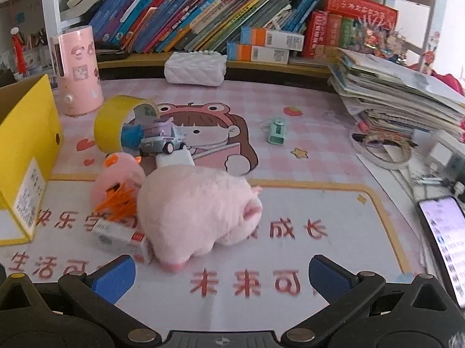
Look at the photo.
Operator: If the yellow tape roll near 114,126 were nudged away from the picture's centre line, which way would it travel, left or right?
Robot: Left
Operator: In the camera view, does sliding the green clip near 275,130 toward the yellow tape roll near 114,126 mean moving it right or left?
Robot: Left
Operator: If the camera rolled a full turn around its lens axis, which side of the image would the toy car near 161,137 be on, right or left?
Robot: Left
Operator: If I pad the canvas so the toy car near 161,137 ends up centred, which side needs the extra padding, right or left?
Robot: Left
